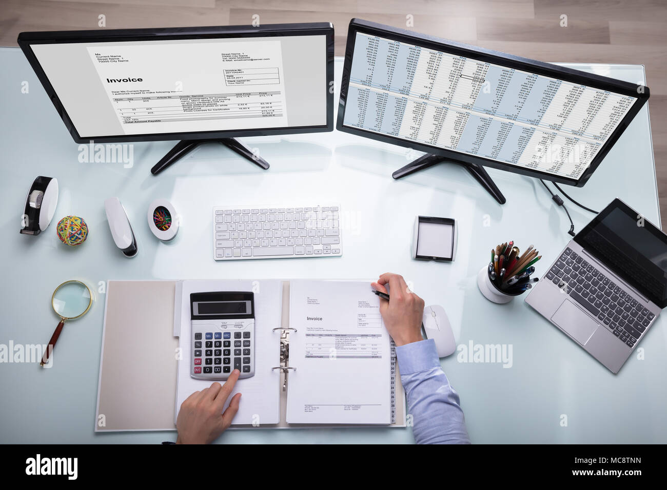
Operator: Check whether the width of the notebook page at pixel (265, 352) is under 500 mm. Write 1 for yes and 0 for no.
Robot: 1
Operator: What's the overall length of the white keyboard at pixel (275, 232)?
Robot: About 268 mm.
Operator: How much distance lies between the white keyboard at pixel (275, 232) and the binder at pixel (169, 363), point to point?
Robot: About 338 mm.
